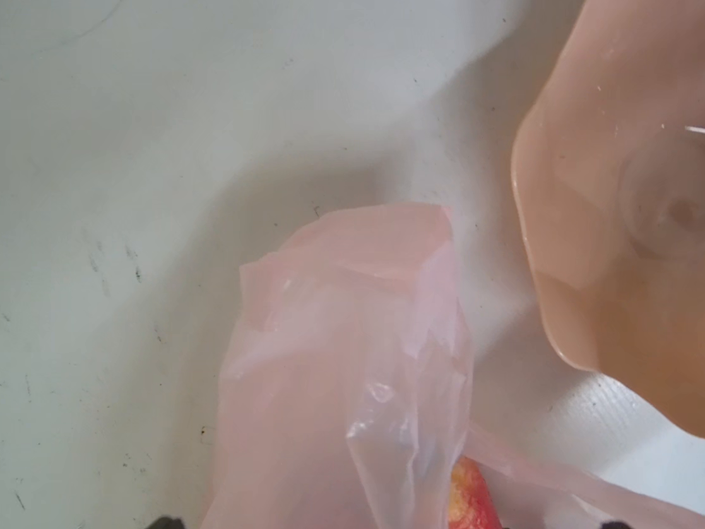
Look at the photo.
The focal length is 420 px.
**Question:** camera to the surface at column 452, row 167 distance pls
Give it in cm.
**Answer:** That's 27.6 centimeters.

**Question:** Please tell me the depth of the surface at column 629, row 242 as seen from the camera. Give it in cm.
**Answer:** The surface at column 629, row 242 sits about 26.9 centimeters away.

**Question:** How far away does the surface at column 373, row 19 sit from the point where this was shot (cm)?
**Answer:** Around 27.8 centimeters.

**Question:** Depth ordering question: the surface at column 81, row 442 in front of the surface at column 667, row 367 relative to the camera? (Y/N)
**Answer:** N.

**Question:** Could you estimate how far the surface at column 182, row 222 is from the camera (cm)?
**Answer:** That's 29.7 centimeters.

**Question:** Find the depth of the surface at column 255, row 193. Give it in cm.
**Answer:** The camera is 29.1 centimeters from the surface at column 255, row 193.

